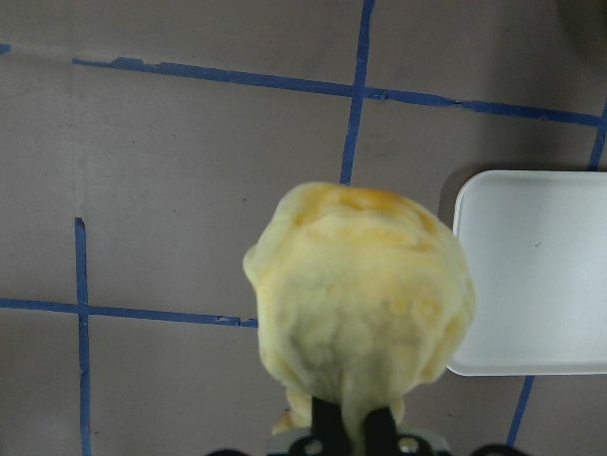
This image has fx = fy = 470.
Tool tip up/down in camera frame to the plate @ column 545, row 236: up
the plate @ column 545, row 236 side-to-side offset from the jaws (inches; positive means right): 8.6
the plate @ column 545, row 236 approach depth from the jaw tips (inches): 12.1
